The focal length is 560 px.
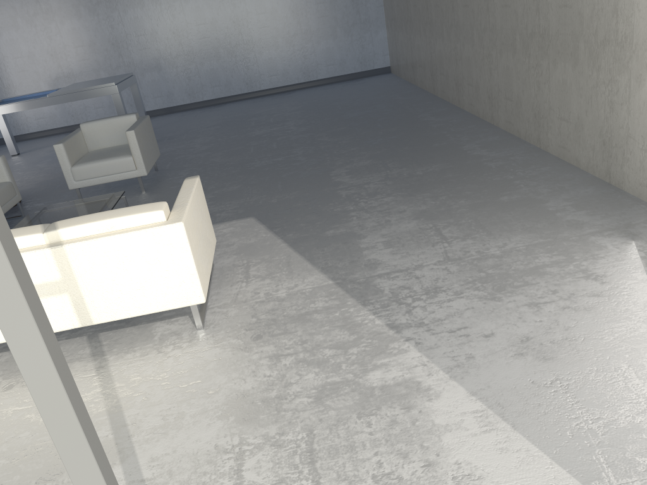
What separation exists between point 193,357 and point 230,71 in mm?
7745

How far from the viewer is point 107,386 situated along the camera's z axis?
8.31ft

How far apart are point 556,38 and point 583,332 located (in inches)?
101

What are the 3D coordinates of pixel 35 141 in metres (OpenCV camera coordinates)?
(-4.79, -1.67, 9.31)

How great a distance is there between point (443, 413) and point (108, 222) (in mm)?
1721

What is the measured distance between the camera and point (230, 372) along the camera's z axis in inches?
97.2

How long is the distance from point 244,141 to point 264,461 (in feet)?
17.0

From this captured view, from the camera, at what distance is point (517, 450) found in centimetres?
182

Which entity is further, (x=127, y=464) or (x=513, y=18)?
(x=513, y=18)

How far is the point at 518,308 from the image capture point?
2560 millimetres

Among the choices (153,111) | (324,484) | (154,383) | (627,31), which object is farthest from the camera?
(153,111)

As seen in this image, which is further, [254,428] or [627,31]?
[627,31]

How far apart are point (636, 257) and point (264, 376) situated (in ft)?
6.30

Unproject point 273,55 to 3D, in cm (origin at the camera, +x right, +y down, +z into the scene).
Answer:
(-84, -317, 947)

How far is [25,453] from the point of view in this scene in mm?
2208

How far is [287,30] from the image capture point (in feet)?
30.7

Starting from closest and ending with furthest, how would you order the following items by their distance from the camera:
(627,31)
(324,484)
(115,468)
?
(324,484), (115,468), (627,31)

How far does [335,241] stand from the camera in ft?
11.7

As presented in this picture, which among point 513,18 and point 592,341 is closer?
point 592,341

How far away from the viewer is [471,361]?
2.27m

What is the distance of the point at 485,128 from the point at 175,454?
14.5ft

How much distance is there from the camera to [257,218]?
4.20m

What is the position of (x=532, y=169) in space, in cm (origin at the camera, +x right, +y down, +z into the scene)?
(156, -55, 420)
